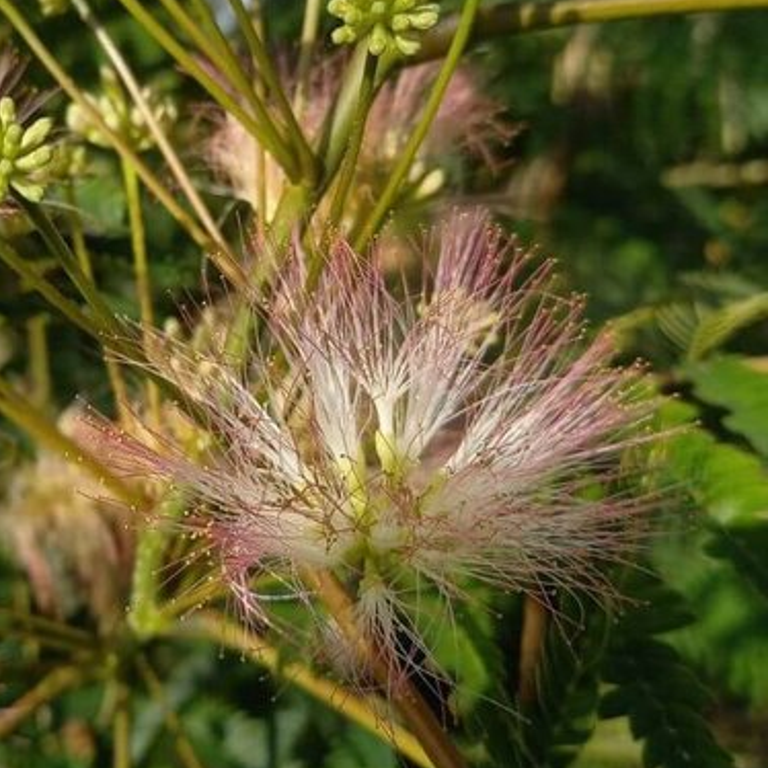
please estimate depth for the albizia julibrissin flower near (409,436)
225 millimetres from the camera.

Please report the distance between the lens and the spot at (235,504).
I'd estimate 216 millimetres.

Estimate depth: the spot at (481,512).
Its depth is about 219 millimetres.

